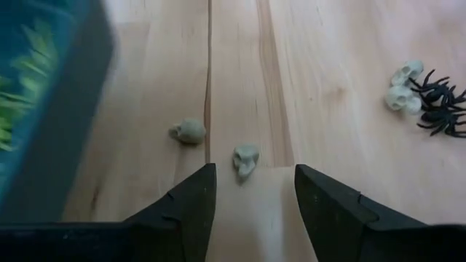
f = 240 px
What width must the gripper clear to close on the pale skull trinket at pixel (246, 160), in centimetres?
1.2
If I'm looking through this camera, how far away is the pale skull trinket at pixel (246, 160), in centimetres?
11.8
